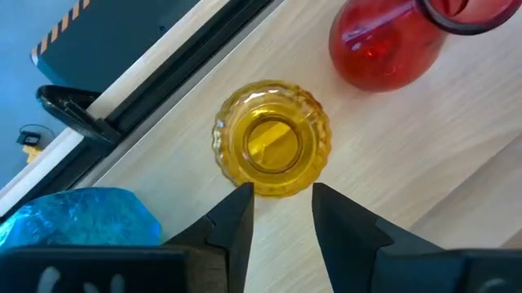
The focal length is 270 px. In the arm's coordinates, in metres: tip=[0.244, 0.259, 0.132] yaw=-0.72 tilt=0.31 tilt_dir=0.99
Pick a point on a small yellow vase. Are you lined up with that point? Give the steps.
Small yellow vase: pixel (272, 133)
Spot straight below the gripper: (285, 187)
Error right in the picture ≈ -0.006 m
Error up in the picture ≈ 0.025 m
Picture right, in the arm's axes = (cos(yaw), sin(yaw)) = (cos(-0.72), sin(-0.72)) = (0.752, -0.659)
Picture up, in the arm's axes = (-sin(yaw), cos(yaw)) = (0.659, 0.752)
Move = error right * picture right + error up * picture up = -0.006 * (0.752, -0.659) + 0.025 * (0.659, 0.752) = (0.012, 0.023) m
New position = tip + move = (0.244, 0.259) + (0.012, 0.023) = (0.256, 0.282) m
Distance to move = sqrt(0.012^2 + 0.023^2) = 0.026 m
Lined up (within 0.02 m)? 0.026 >= 0.02, so no
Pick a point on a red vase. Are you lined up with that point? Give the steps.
Red vase: pixel (388, 32)
Spot straight below the gripper: (285, 187)
Error right in the picture ≈ 0.056 m
Error up in the picture ≈ 0.079 m
Picture right, in the arm's axes = (cos(yaw), sin(yaw)) = (cos(-0.72), sin(-0.72)) = (0.752, -0.659)
Picture up, in the arm's axes = (-sin(yaw), cos(yaw)) = (0.659, 0.752)
Move = error right * picture right + error up * picture up = 0.056 * (0.752, -0.659) + 0.079 * (0.659, 0.752) = (0.094, 0.023) m
New position = tip + move = (0.244, 0.259) + (0.094, 0.023) = (0.338, 0.282) m
Distance to move = sqrt(0.094^2 + 0.023^2) = 0.097 m
Lined up (within 0.02 m)? 0.097 >= 0.02, so no
